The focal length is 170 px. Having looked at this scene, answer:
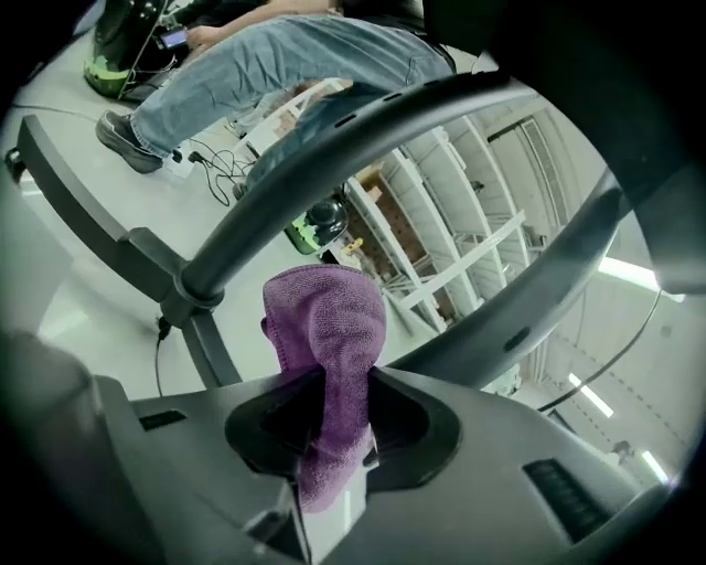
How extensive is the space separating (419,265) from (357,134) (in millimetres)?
2005

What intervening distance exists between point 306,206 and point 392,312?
0.905 meters

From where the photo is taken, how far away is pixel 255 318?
1.337 ft

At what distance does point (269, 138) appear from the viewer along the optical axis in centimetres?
153.0

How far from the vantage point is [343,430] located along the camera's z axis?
89 millimetres

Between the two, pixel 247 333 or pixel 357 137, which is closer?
pixel 357 137

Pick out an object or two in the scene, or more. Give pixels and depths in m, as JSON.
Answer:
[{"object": "cloth", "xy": [325, 319], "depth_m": 0.102}]

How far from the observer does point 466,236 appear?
1.713 metres

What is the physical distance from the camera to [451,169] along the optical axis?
1.171m

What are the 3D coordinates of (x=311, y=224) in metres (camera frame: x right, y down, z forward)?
(-0.235, -0.354, 0.965)

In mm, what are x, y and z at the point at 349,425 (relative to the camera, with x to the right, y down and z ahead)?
(-1, 93, 89)

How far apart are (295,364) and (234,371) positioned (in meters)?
0.125

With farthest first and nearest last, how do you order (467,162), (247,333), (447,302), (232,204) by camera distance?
(447,302), (467,162), (232,204), (247,333)

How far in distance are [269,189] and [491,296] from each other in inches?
101.69

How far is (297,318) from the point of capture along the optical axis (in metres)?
0.112

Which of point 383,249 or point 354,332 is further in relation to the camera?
point 383,249

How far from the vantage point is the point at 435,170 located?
139.7cm

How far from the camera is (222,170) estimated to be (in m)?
0.647
